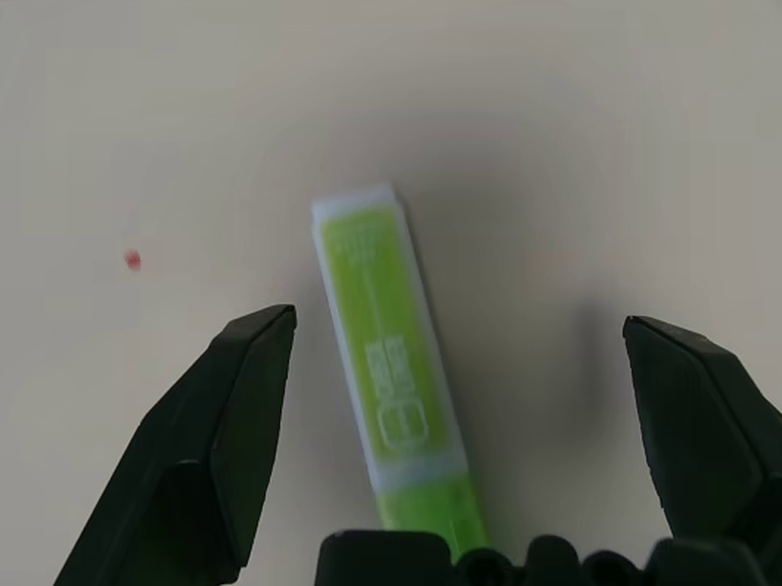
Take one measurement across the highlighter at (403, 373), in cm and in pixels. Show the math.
Actual span ~ 2.5 cm
Edge pixels: (348, 388), (441, 364)
Span in pixels = sqrt((441 - 348)**2 + (388 - 364)**2) = 96 px
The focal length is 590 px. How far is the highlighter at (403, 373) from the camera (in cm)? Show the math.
Depth = focal length * actual span / span in pixels = 590 * 2.5 / 96 = 15.4 cm
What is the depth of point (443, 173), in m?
0.16
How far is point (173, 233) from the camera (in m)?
0.17
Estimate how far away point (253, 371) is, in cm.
9.9
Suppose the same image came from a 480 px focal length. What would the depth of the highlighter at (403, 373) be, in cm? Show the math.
Depth = focal length * actual span / span in pixels = 480 * 2.5 / 96 = 12.5 cm
